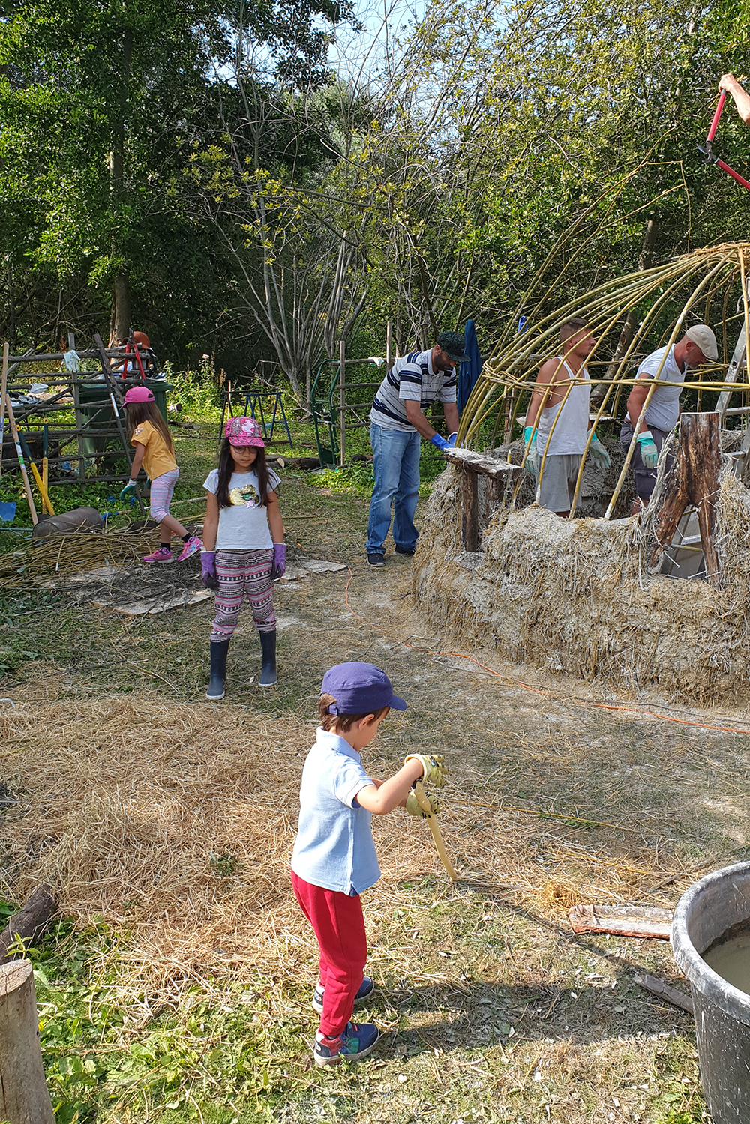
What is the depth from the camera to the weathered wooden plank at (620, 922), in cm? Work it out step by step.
Edge pixels: (567, 915), (671, 923)
True size parallel to the image plane ≈ 34.5 cm
Apparent size = √((671 - 567)² + (923 - 915)²) = 104 px
Focal length ≈ 780 px
Depth = focal length · true size / apparent size = 780 · 34.5 / 104 = 258.8 cm
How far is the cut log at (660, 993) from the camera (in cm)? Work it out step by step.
Edge pixels: (634, 974), (693, 1009)
True size parallel to the image plane ≈ 20.1 cm
Apparent size = √((693 - 634)² + (1009 - 974)²) = 69 px
Depth = focal length · true size / apparent size = 780 · 20.1 / 69 = 227.2 cm
